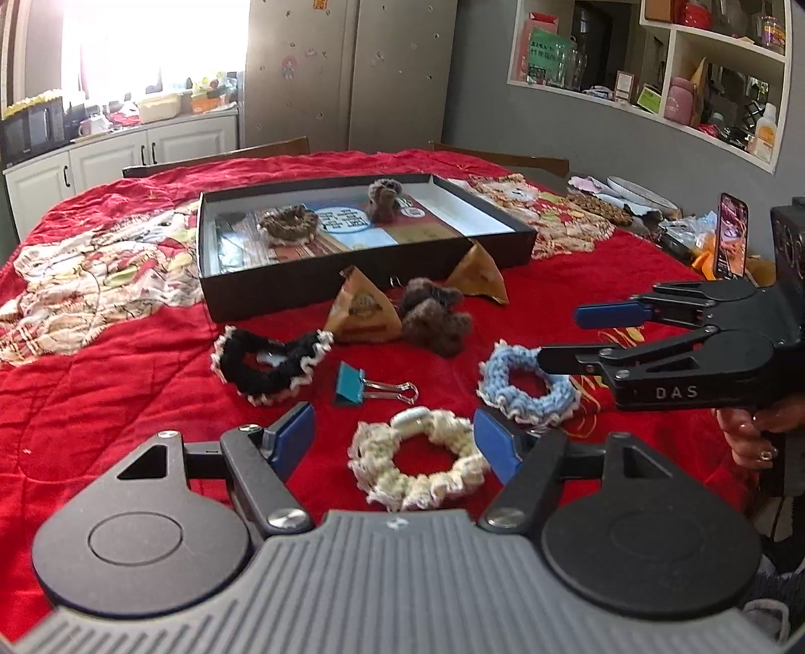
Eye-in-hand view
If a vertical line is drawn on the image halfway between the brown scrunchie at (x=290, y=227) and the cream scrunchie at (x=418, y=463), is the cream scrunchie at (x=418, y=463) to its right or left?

Right

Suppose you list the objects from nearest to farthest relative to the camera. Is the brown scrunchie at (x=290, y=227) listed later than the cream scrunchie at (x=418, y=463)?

Yes

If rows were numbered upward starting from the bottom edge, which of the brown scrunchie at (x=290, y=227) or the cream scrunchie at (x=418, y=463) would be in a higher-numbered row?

The brown scrunchie

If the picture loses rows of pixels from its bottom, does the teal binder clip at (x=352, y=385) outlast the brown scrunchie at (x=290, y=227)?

No

